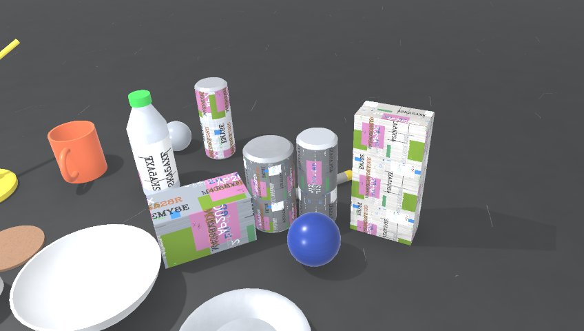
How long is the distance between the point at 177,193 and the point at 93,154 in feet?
0.781

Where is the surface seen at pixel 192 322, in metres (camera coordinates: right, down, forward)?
(-0.108, 0.169, 0.488)

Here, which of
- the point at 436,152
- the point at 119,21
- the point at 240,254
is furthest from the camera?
the point at 119,21

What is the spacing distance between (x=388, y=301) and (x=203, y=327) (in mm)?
210

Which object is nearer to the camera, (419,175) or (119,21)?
(419,175)

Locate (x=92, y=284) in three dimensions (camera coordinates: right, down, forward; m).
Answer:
(-0.244, 0.146, 0.554)

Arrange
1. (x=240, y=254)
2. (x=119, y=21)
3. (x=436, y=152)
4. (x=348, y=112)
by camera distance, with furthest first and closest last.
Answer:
1. (x=119, y=21)
2. (x=348, y=112)
3. (x=436, y=152)
4. (x=240, y=254)

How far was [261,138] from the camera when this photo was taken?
597 mm

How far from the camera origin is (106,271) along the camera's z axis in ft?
1.870

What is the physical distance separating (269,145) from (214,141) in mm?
207

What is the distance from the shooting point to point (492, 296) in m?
0.518

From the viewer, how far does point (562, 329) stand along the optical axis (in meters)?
0.478

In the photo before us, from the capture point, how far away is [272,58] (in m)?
1.196

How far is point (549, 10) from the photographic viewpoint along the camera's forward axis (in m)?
1.451

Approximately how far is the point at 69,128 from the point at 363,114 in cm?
51.4

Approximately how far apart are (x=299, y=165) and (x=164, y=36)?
98.4 cm

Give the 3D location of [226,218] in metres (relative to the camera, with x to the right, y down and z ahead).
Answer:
(-0.083, 0.068, 0.574)

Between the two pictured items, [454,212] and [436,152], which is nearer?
[454,212]

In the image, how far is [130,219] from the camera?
66.1 cm

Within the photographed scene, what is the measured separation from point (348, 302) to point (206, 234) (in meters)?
0.195

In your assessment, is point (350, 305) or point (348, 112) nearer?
point (350, 305)

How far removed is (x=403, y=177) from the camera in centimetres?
54.2

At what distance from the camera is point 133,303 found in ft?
1.554
